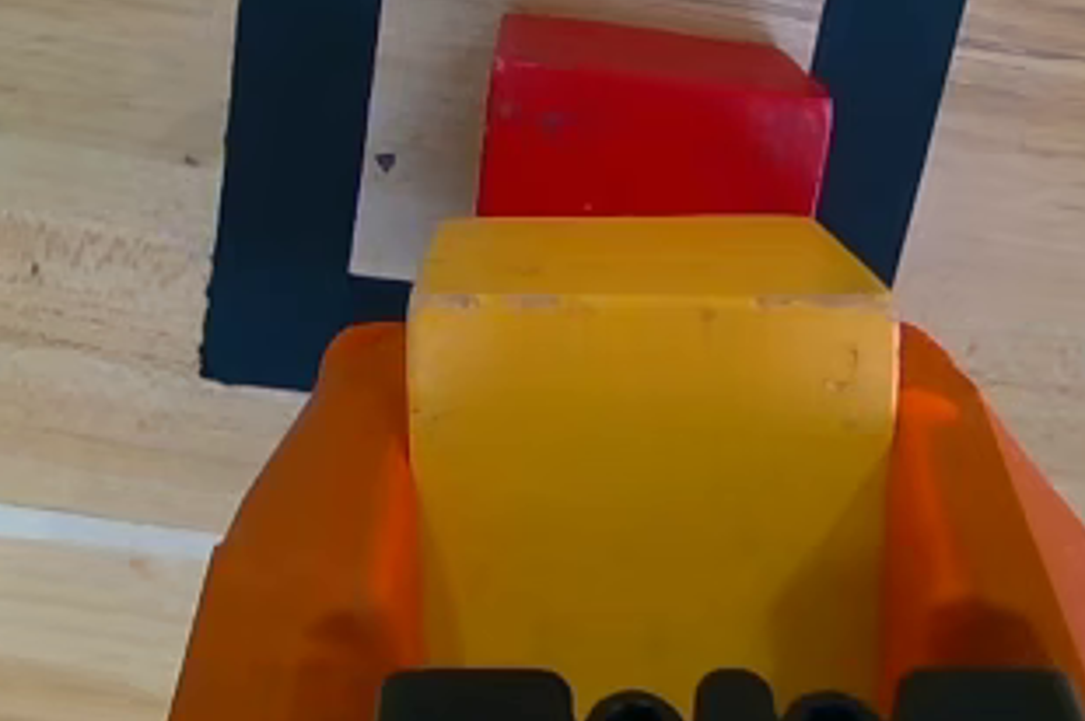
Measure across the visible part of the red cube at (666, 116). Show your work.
True span ≈ 4.0 cm
Edges: (489, 115), (832, 118)
Span in the image = √((832 − 489)² + (118 − 115)²) = 343 px
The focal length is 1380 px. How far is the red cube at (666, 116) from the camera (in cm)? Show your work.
Depth = focal length × true span ÷ span in the image = 1380 × 4.0 ÷ 343 = 16.1 cm
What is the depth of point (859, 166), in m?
0.203
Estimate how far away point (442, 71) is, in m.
0.197
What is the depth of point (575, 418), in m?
0.120
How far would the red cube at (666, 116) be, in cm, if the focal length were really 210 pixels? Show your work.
Depth = focal length × true span ÷ span in the image = 210 × 4.0 ÷ 343 = 2.4 cm
